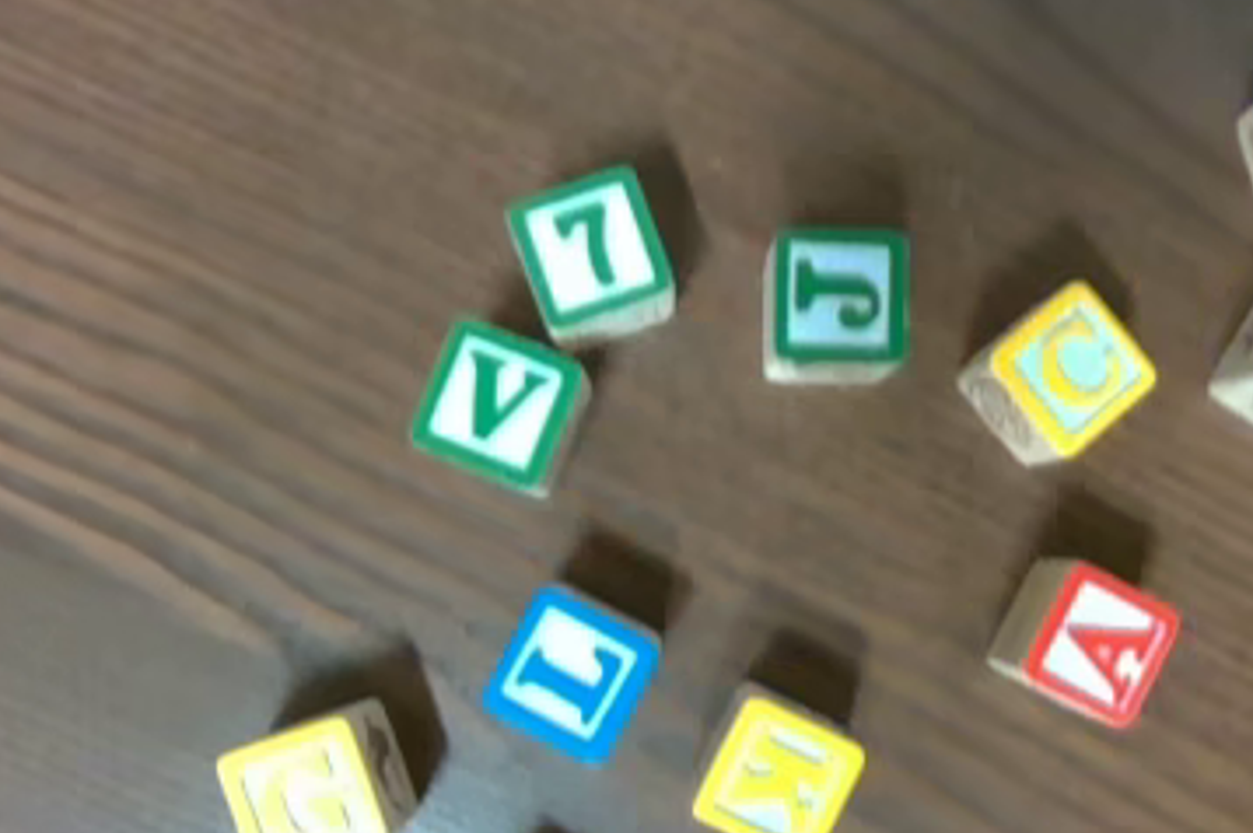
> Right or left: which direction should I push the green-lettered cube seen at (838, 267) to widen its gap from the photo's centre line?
Right.
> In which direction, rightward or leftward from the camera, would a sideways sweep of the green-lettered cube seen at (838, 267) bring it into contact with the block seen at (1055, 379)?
Rightward.
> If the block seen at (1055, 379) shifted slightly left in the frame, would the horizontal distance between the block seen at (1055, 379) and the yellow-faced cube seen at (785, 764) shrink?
Yes.
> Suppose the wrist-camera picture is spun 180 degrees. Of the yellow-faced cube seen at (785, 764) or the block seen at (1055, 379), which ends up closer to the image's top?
The yellow-faced cube.
